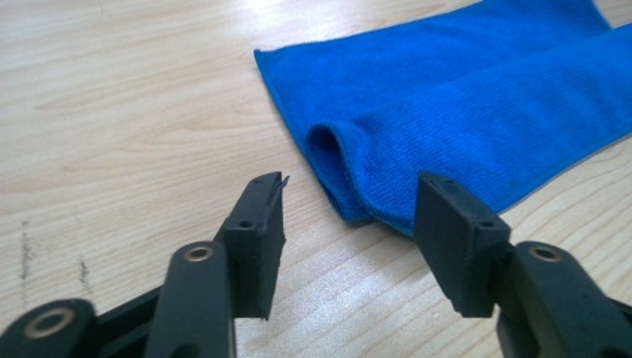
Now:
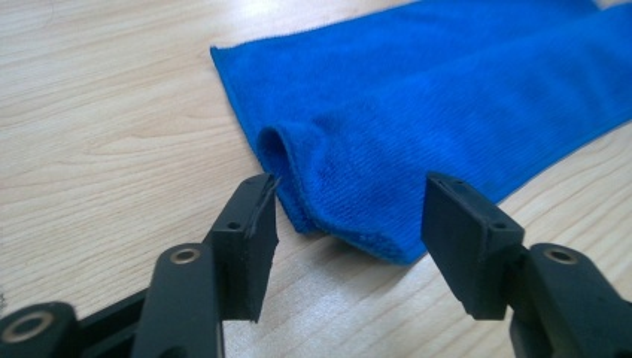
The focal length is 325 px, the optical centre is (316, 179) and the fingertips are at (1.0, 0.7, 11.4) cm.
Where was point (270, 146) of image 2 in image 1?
[319, 142]
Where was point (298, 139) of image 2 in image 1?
[347, 136]
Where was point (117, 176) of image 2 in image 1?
[173, 164]
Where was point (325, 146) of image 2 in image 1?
[368, 144]
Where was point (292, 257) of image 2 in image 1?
[337, 242]
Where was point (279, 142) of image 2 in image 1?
[332, 138]
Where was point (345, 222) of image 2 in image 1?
[390, 211]
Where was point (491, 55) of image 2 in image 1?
[512, 69]
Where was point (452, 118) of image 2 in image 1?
[480, 122]
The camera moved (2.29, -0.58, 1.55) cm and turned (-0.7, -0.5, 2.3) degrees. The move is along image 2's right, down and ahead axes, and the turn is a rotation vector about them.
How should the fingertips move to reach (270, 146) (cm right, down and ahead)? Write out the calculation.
Same point in image 1: (319, 142)
Lens distortion: small
With the camera's turn undone = (319, 142) rotated by (0.7, 0.5, -2.3) degrees = (320, 138)
Disparity in x = 320 - 270 = 50 px
Pixels from centre = 320 - 316 = 4 px
Depth = (focal length × move right - pixels from centre × move ahead) / disparity = (325 × 2.29 - 4 × 1.55) / 50 = (744.25 - 6.2) / 50 = 738.05 / 50 = 14.8 cm
Right of the camera = (x - centre x) × depth / focal length = (270 - 316) × 14.8 / 325 = -2.1 cm
Down from the camera = (y - centre y) × depth / focal length = (146 - 179) × 14.8 / 325 = -1.5 cm
Offset = (right, down, depth) - fingertips = (-2.1, -1.5, 14.8) - (1.0, 0.7, 11.4) = (-3.1, -2.2, 3.4) cm
If I closed now, would that point be between the fingertips? no
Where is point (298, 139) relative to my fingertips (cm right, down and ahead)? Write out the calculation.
Same point in image 1: (347, 136)
Lens distortion: small
With the camera's turn undone = (347, 136) rotated by (0.7, 0.5, -2.3) degrees = (348, 131)
Disparity in x = 348 - 298 = 50 px
Pixels from centre = 348 - 316 = 32 px
Depth = (focal length × move right - pixels from centre × move ahead) / disparity = (325 × 2.29 - 32 × 1.55) / 50 = (744.25 - 49.6) / 50 = 694.65 / 50 = 13.9 cm
Right of the camera = (x - centre x) × depth / focal length = (298 - 316) × 13.9 / 325 = -0.8 cm
Down from the camera = (y - centre y) × depth / focal length = (139 - 179) × 13.9 / 325 = -1.7 cm
Offset = (right, down, depth) - fingertips = (-0.8, -1.7, 13.9) - (1.0, 0.7, 11.4) = (-1.8, -2.4, 2.5) cm
If I closed now, would that point be between the fingertips? no
